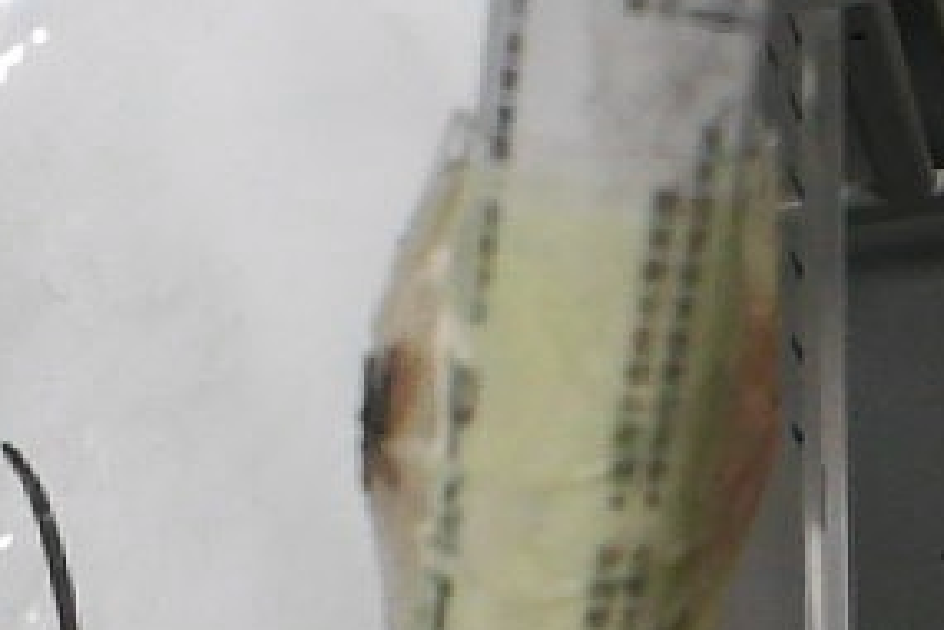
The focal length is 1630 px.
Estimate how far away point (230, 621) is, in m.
0.25
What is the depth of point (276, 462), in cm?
26.4
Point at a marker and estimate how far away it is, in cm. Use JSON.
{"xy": [574, 336], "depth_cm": 8.9}
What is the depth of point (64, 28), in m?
0.27
